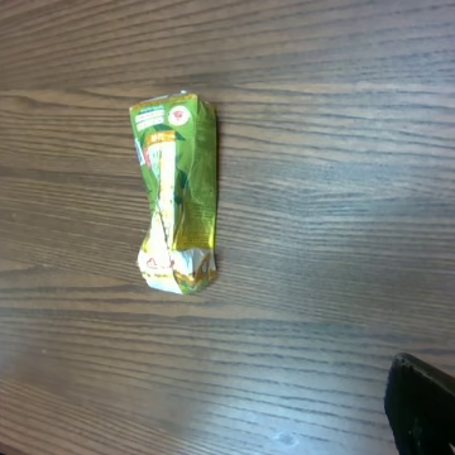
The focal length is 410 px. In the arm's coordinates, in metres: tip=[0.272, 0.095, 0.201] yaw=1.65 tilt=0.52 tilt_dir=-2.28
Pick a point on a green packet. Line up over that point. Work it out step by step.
Green packet: pixel (173, 125)
Going straight down, the gripper lands at: (300, 257)
Gap right in the picture: about -0.079 m
Gap up in the picture: about 0.091 m
Picture right, in the arm's axes = (cos(yaw), sin(yaw)) = (cos(1.65), sin(1.65)) = (-0.079, 0.997)
Picture up, in the arm's axes = (-sin(yaw), cos(yaw)) = (-0.997, -0.079)
Move = gap right * picture right + gap up * picture up = -0.079 * (-0.079, 0.997) + 0.091 * (-0.997, -0.079) = (-0.084, -0.086) m
New position = tip + move = (0.272, 0.095) + (-0.084, -0.086) = (0.188, 0.009) m
Length of the move = sqrt((-0.084)^2 + (-0.086)^2) = 0.120 m
Already lined up (within 0.02 m)? 0.120 >= 0.02, so no
